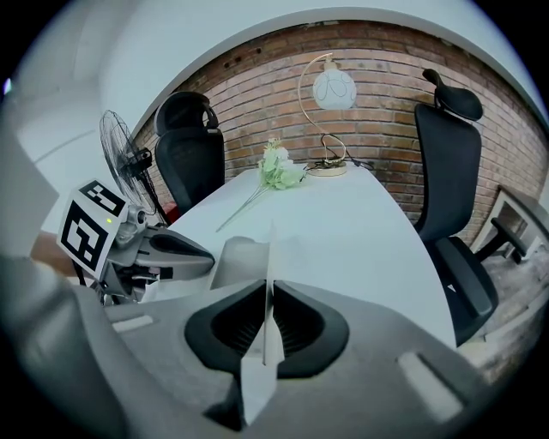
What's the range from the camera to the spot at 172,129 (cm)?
Approx. 33.1 centimeters
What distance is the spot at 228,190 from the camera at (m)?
Approx. 0.482 meters
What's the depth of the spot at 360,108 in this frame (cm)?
Approx. 40.0 centimeters
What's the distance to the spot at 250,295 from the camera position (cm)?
Approx. 8.0 centimeters
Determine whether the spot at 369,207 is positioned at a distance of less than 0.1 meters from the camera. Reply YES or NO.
NO
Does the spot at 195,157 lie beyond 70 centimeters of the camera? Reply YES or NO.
NO
